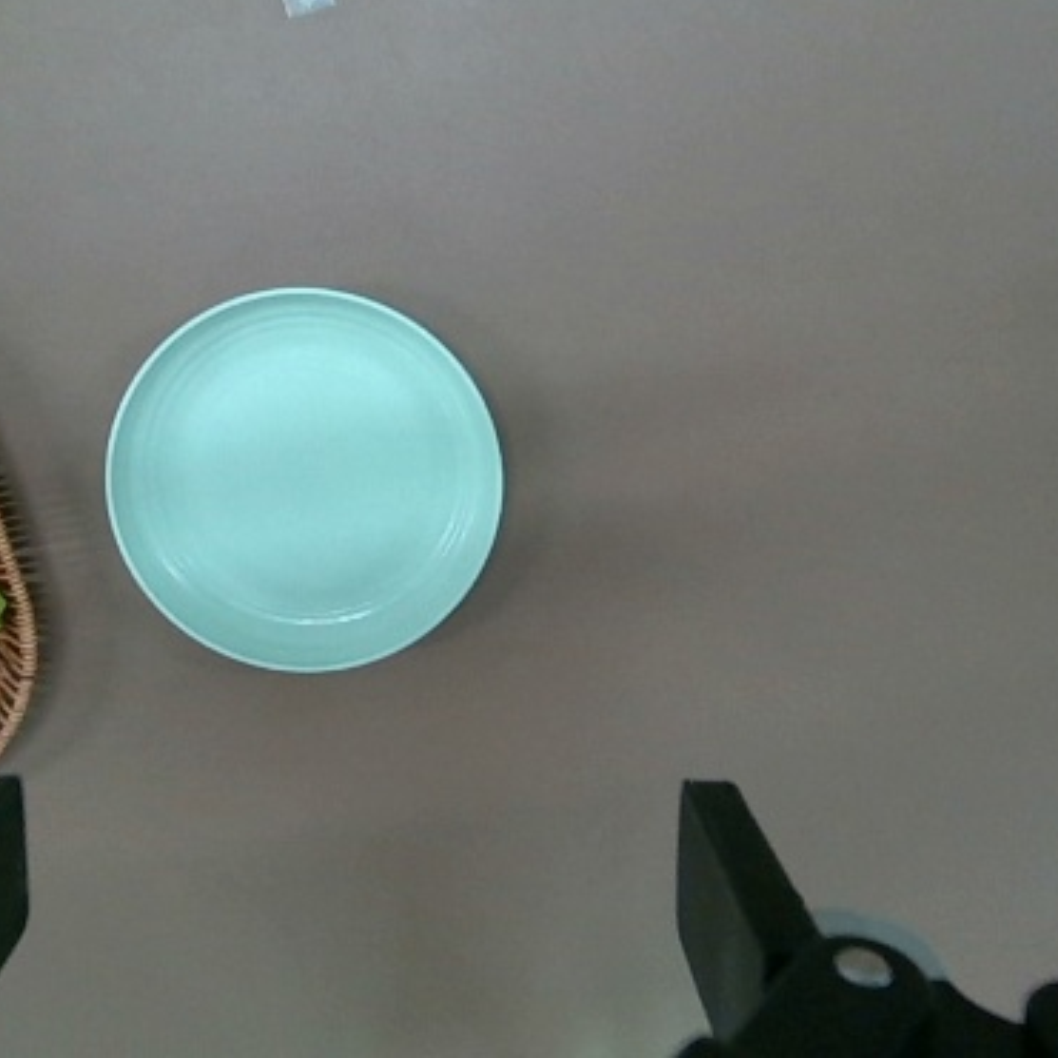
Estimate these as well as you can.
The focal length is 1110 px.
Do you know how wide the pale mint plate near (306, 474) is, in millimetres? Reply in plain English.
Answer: To fit around the pale mint plate near (306, 474), the fingers should spread 196 millimetres.
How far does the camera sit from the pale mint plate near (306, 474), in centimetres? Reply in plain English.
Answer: From the viewpoint of this photo, the pale mint plate near (306, 474) is 57.1 centimetres away.
